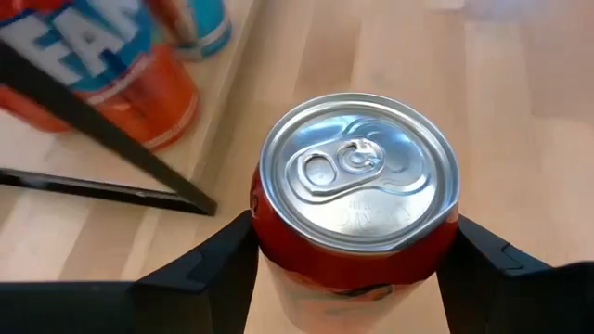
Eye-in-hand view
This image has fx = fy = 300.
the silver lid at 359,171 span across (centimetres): 5.5
